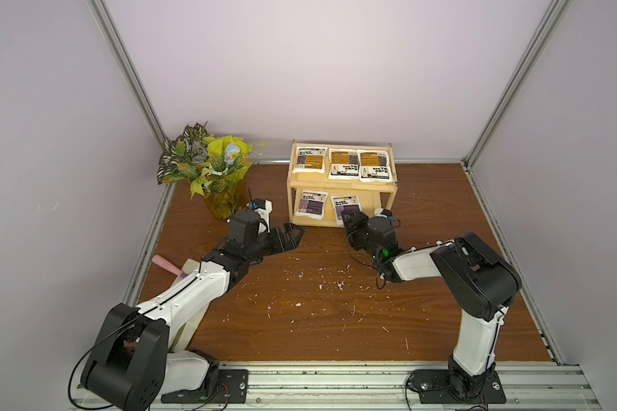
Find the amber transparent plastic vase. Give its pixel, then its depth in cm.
(223, 198), 107.9 cm
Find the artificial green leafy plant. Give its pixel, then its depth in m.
(194, 157), 1.019 m
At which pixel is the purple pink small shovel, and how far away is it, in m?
(166, 264), 0.946 m
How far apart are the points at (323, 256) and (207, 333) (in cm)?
39.5
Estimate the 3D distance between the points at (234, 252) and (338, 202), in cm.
48.7
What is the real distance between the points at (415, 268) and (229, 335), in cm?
52.2
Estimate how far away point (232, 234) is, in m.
0.670
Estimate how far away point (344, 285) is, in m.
0.920
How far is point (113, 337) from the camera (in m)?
0.432
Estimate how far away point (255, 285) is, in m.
0.924
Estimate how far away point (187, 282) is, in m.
0.544
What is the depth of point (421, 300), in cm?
88.8
